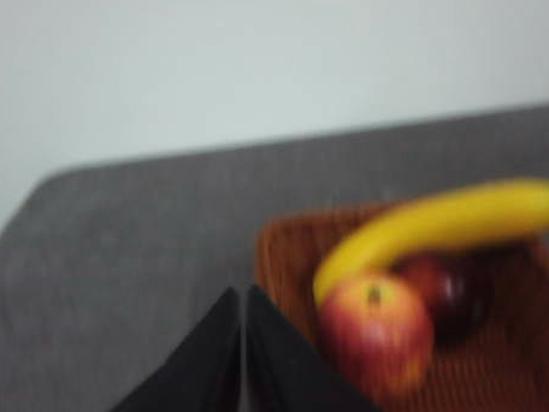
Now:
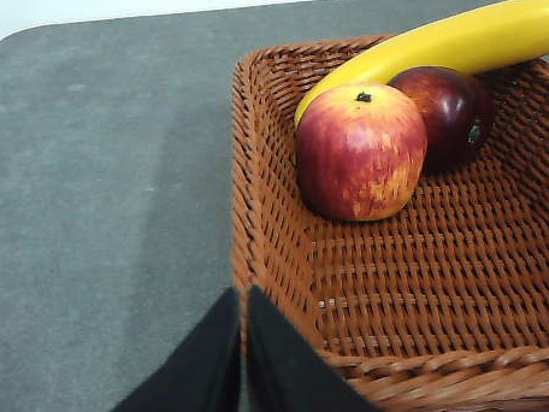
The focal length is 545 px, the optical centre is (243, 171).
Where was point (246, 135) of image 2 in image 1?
hidden
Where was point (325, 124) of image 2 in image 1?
[342, 325]
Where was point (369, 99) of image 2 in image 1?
[378, 300]
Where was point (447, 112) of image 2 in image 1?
[449, 297]
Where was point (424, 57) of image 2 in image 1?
[424, 235]
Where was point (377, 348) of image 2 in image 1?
out of view
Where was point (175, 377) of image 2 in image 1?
on the gripper
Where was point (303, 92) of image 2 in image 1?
[318, 257]
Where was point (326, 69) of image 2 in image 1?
[338, 235]
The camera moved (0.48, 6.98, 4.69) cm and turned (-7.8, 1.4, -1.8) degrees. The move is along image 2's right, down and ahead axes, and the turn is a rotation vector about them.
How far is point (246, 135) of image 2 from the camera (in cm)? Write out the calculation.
In image 1: hidden, so can't triangulate
Depth by eye ~ 29.8 cm
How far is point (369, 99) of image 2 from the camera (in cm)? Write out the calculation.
In image 1: (378, 300)
Lens distortion: small
Corrected for the turn = (378, 300) rotated by (7.8, -1.4, 1.8) degrees = (358, 227)
Parallax in y = 227 - 99 = 128 px
Pixels from centre = 227 - 171 = 56 px
Depth = (focal length * move down - pixels from centre * move ahead) / parallax = (545 * 6.98 - 56 * 4.69) / 128 = (3804.1 - 262.64) / 128 = 3541.46 / 128 = 27.7 cm
